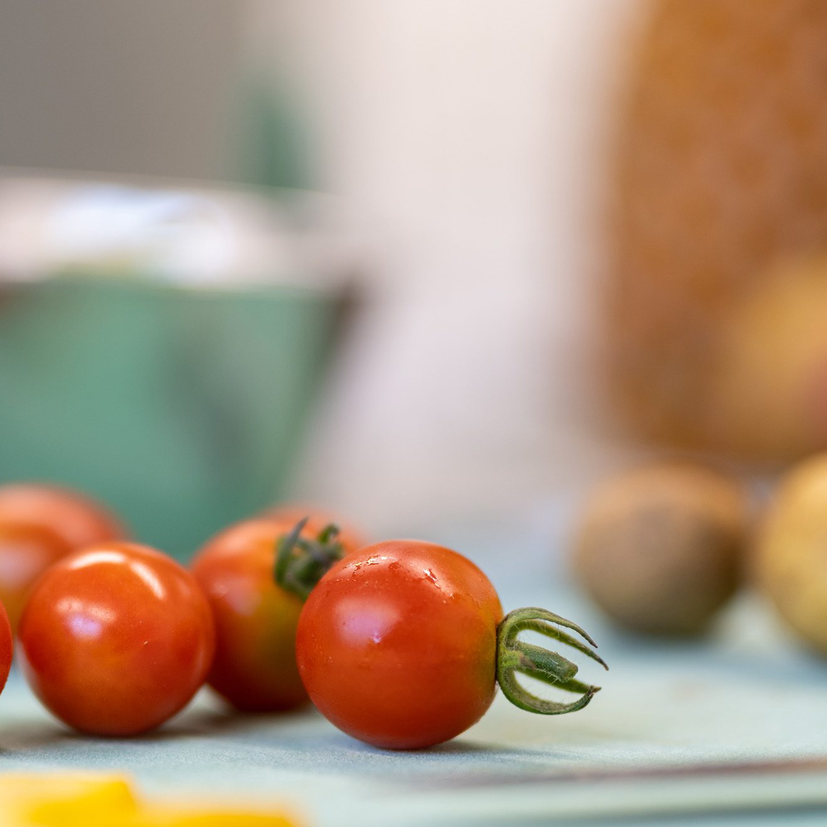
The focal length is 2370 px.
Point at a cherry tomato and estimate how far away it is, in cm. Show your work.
Location: (423, 647)
Edge pixels: (296, 632), (601, 661)
Size in pixels = sqrt((601 - 296)^2 + (661 - 632)^2) = 306 px
Actual size ≈ 4.6 cm
Depth = focal length * actual size / size in pixels = 2370 * 4.6 / 306 = 35.6 cm
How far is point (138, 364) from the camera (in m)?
0.54
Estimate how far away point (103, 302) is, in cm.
53.0
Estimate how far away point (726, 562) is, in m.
0.46
